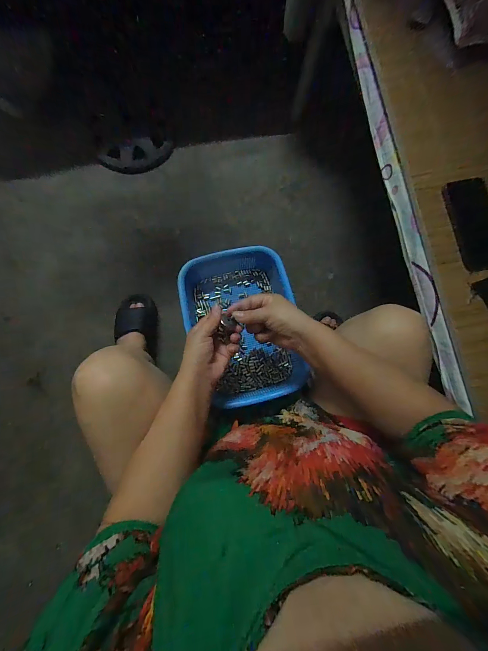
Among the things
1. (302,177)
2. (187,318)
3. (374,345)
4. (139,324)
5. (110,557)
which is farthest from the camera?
(302,177)

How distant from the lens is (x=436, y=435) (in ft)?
1.038

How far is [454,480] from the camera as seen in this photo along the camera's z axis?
24.7cm

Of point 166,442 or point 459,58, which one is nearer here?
point 166,442

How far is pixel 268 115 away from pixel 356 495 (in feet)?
3.517

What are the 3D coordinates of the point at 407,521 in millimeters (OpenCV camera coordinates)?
(116, 139, 200)

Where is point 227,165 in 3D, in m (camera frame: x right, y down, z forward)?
(-0.056, -0.550, 0.967)

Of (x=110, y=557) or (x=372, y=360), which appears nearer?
(x=110, y=557)

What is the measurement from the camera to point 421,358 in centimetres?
41.1

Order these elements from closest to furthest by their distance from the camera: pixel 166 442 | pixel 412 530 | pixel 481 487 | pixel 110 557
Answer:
pixel 412 530, pixel 481 487, pixel 110 557, pixel 166 442

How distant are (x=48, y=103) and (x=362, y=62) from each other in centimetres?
86.3

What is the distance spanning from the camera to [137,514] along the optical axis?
0.333 m

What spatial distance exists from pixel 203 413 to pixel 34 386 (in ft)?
2.400

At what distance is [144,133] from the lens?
0.904 meters

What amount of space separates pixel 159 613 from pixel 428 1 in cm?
104.2

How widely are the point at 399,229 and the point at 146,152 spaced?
829 mm

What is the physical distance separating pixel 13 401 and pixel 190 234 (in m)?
0.749

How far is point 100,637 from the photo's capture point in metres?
0.178

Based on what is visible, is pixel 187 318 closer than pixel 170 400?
No

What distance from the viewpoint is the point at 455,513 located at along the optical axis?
0.697 feet

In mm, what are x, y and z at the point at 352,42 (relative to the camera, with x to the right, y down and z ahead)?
(234, -611, 608)

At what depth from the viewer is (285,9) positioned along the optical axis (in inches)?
29.57

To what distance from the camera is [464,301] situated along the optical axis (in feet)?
1.692
